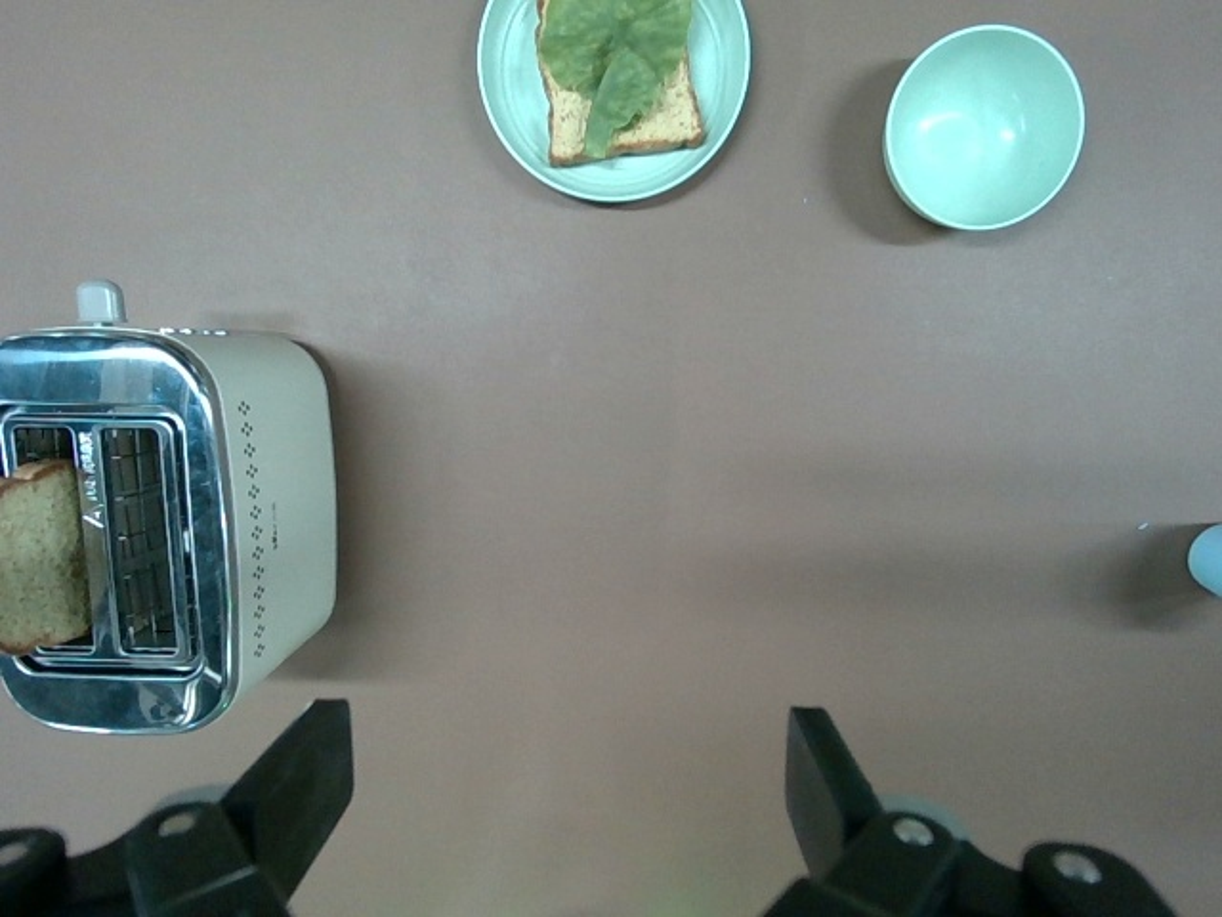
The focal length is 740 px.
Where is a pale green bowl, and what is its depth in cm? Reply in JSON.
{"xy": [986, 115], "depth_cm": 54.2}
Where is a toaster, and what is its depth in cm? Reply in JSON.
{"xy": [193, 430], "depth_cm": 42.9}
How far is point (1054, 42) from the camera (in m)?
0.545
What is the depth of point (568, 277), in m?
0.581
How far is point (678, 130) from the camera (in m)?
0.545
